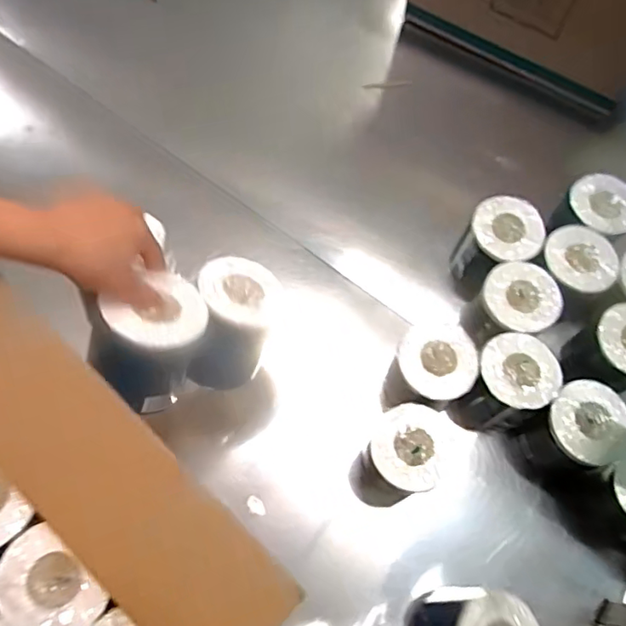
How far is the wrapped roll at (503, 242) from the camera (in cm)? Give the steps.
Opposite edges: (449, 269), (539, 213)
Real span ~ 14.5 cm
Span in pixels = sqrt((539 - 449)**2 + (269 - 213)**2) = 106 px
Focal length ~ 570 px
Distance from the camera = focal length * real span / span in pixels = 570 * 14.5 / 106 = 78.0 cm
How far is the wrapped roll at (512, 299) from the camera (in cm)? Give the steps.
Opposite edges: (462, 309), (563, 308)
Real span ~ 13.1 cm
Span in pixels = sqrt((563 - 462)**2 + (309 - 308)**2) = 101 px
Distance from the camera = focal length * real span / span in pixels = 570 * 13.1 / 101 = 73.9 cm
